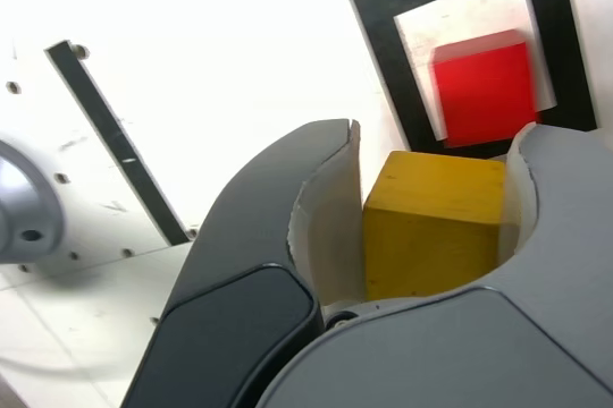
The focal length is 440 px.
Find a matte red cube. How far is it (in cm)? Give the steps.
Pixel: (484, 79)
Opposite edges: (476, 38), (494, 141)
Apparent size = sqrt((494 - 476)^2 + (141 - 38)^2) = 105 px
Real size ≈ 4.8 cm
Distance = focal length * real size / apparent size = 440 * 4.8 / 105 = 20.1 cm
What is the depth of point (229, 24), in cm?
24.0
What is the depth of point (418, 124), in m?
0.243
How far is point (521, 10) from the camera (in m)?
0.209
